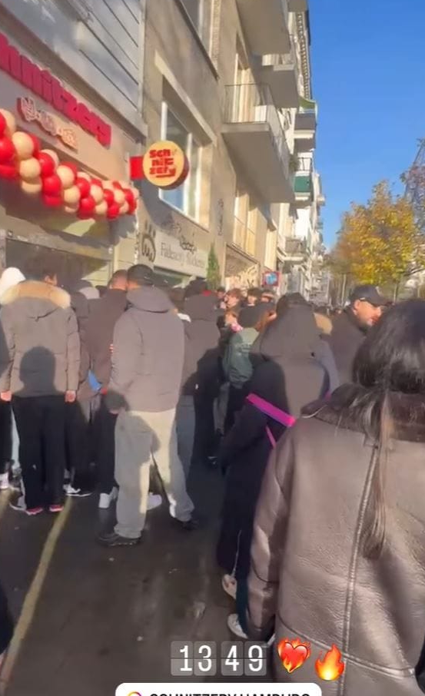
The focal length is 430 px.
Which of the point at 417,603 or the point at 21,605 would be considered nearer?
the point at 417,603

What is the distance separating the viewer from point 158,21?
7138 millimetres

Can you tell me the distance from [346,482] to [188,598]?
1.91 meters

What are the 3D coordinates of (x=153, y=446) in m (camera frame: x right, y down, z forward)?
(-0.41, 0.69, 3.08)

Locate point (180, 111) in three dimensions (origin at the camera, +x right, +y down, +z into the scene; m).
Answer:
(-0.68, -5.03, 8.96)

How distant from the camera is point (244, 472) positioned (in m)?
2.42

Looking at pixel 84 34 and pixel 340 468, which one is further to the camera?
pixel 84 34

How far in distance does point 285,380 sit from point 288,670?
114 centimetres

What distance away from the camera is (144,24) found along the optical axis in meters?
6.69

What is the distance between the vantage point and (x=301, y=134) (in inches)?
1087

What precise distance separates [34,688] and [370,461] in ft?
6.22

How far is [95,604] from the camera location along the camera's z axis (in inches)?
97.3

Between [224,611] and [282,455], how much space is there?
1714 mm

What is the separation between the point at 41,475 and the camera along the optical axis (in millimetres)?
3414

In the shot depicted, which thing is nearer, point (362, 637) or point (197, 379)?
point (362, 637)

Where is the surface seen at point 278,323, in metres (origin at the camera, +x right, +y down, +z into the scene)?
(0.35, -0.14, 2.28)

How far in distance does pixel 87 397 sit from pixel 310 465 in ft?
9.73

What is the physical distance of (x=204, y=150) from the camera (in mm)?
10830

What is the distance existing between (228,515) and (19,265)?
392 cm

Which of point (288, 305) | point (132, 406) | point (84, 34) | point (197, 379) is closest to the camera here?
point (288, 305)

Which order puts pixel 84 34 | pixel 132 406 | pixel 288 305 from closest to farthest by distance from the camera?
pixel 288 305 → pixel 132 406 → pixel 84 34

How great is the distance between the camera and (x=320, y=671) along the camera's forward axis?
1227mm

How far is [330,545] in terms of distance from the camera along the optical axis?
1160mm
